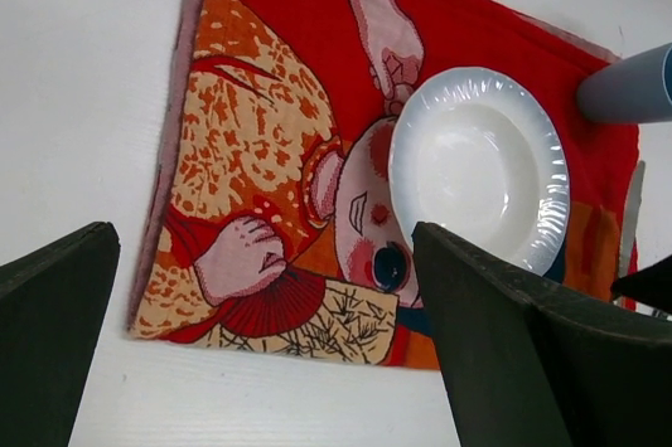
Tell me how far the end effector's fingertips are from the plate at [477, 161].
A: 0.833 m
B: 0.376 m
C: 0.559 m
B
